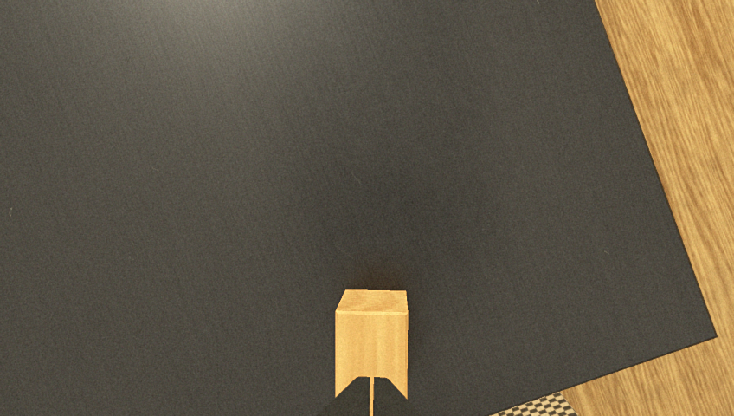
Relative to the TCP, is the spot at column 280, row 107 off to the right?

No.

For alignment with the spot at column 118, row 328, is a left correction of the hand required?

Yes.

how much do i slide the jaws over and up or down so they're lined up on the spot at column 373, row 319
Give it in cm.

Right: 0.0 cm and up: 0.8 cm.

Please report the distance between the fingertips and the block. Give it in cm.

Around 7.3 cm.

